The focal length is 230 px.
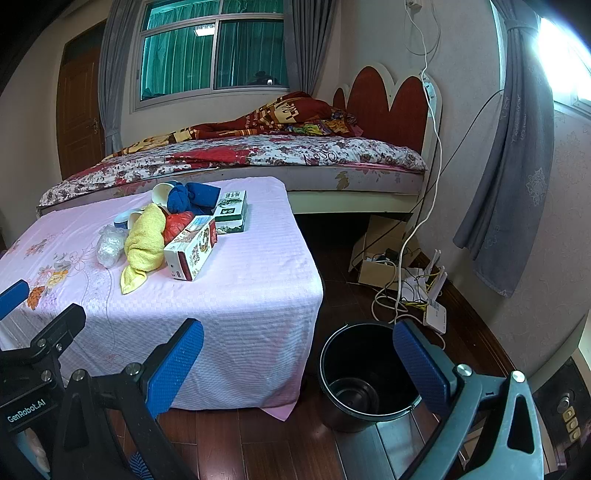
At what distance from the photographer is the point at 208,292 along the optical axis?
278mm

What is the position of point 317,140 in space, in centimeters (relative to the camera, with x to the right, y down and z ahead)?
(10.8, -63.5, 114.6)

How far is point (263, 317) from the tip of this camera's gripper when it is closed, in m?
0.17

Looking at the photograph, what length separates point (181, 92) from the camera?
1.59m

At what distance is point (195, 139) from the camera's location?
4.271ft

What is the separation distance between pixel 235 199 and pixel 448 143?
37.60 inches

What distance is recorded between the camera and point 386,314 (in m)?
0.83

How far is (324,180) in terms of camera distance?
2.749 ft

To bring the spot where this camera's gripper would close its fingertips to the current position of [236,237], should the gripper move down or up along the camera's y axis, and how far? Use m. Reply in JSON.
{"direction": "up", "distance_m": 0.067}

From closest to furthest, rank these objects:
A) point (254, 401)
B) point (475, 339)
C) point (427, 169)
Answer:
point (254, 401)
point (475, 339)
point (427, 169)

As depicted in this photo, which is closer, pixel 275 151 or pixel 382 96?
pixel 275 151

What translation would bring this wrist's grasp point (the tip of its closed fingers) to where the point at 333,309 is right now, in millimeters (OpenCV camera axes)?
(136, 176, 718)

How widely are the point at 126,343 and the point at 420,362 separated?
1.310ft

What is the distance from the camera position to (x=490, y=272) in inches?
19.54

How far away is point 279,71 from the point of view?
173.9 cm

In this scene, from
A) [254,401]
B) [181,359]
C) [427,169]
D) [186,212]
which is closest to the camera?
[181,359]

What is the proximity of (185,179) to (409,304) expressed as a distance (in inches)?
38.59

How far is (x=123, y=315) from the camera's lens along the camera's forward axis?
0.25 metres

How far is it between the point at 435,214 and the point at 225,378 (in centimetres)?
107.5

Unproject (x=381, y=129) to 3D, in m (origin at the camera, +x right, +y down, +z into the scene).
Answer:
(0.514, -0.770, 1.182)

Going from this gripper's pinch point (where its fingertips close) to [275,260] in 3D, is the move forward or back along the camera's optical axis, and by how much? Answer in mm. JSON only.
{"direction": "forward", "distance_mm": 210}

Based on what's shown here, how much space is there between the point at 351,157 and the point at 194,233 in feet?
2.41

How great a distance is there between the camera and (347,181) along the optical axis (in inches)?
33.76

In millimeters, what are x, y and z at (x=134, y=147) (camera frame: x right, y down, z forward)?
(-1190, -778, 1200)

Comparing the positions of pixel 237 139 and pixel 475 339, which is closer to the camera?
pixel 475 339

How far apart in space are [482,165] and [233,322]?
983 millimetres
